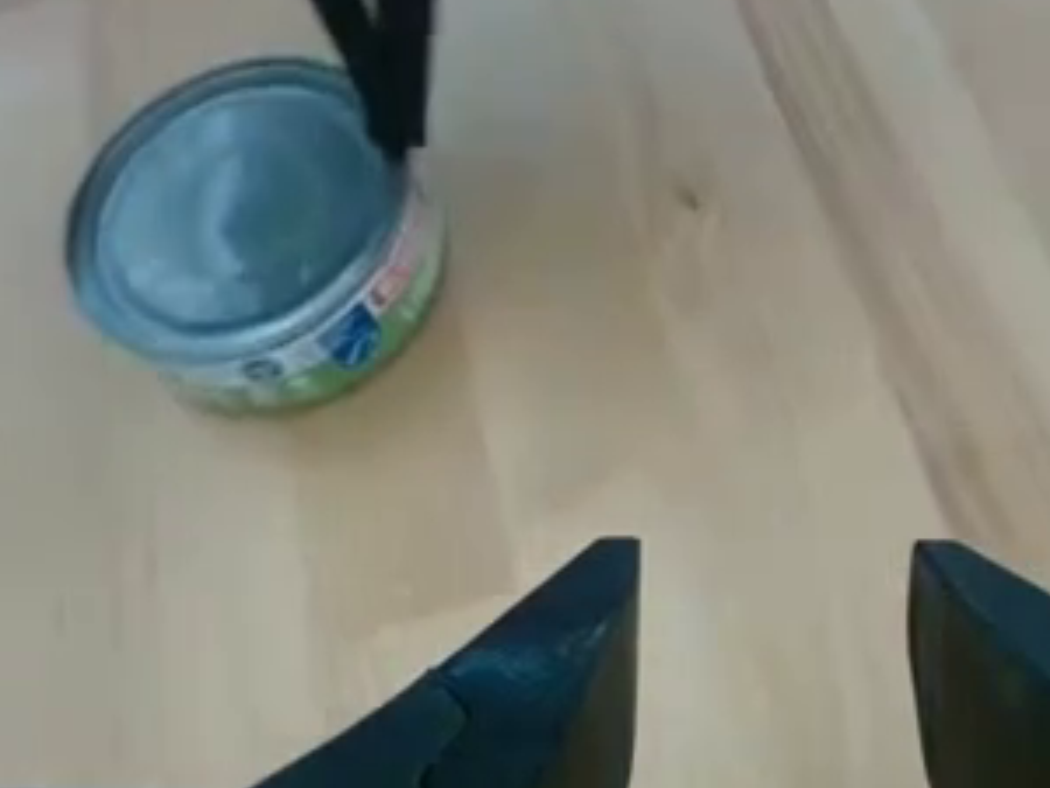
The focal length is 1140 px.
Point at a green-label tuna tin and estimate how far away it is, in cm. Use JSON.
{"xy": [253, 229], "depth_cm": 26.7}
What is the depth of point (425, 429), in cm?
27.0
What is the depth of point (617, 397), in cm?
26.7
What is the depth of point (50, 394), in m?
0.289
